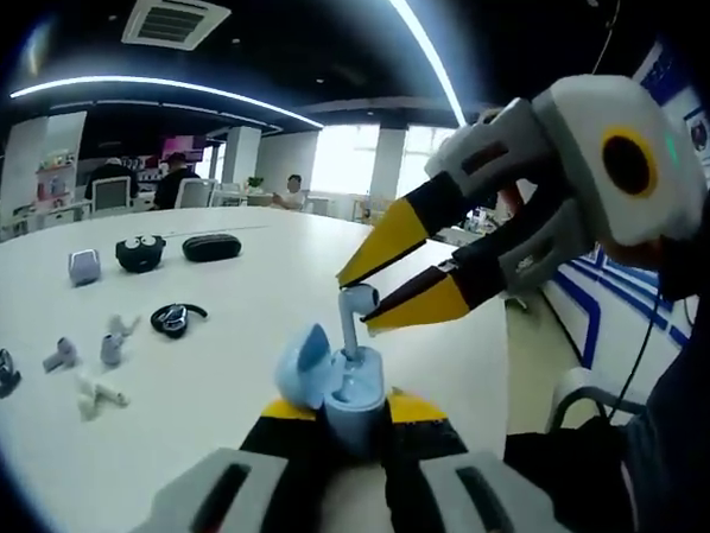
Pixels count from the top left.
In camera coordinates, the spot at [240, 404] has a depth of 10.4 centimetres.
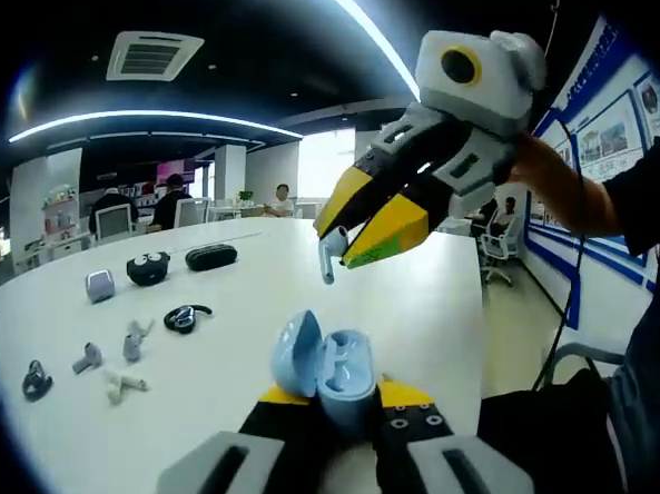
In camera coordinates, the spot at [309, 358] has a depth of 8.6 centimetres.
